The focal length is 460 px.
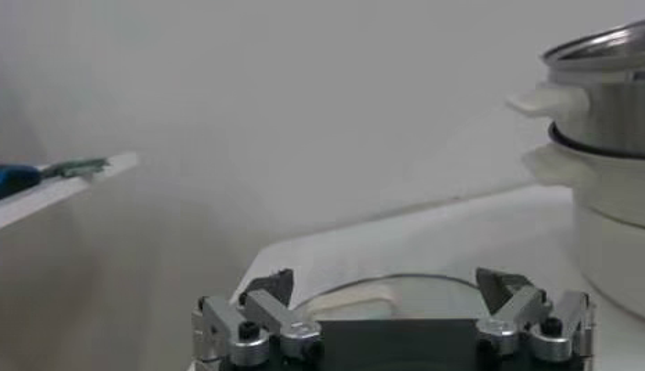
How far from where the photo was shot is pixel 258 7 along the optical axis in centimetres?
68.2

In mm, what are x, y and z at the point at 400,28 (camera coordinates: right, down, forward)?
(115, -233, 659)

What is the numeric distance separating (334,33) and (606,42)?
37.1 centimetres

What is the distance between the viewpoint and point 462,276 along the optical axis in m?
0.502

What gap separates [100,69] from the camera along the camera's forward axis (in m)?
0.750

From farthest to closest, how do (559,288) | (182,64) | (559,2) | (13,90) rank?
(13,90)
(182,64)
(559,2)
(559,288)

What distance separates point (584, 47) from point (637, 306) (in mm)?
251

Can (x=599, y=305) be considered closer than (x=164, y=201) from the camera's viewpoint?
Yes

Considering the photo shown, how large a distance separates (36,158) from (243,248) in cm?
38.3

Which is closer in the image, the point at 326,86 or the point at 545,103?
the point at 545,103

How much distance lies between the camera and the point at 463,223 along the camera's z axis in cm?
63.5

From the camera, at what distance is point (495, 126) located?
0.679m

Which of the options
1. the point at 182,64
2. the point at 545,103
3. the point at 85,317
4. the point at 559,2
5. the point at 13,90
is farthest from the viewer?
the point at 85,317

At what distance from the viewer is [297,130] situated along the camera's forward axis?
0.728 metres

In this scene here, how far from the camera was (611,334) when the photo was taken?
1.159ft

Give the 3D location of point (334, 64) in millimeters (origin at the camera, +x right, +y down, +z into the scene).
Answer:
(20, -185, 689)

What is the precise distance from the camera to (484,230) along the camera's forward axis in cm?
59.3

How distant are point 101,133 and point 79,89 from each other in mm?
77

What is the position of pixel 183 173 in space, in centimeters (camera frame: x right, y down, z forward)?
(-22.8, -2.0, 77.9)

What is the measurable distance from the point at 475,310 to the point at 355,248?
245 millimetres

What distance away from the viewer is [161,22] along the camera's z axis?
0.712 m

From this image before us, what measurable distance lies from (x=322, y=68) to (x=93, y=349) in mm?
689

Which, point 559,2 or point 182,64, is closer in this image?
point 559,2
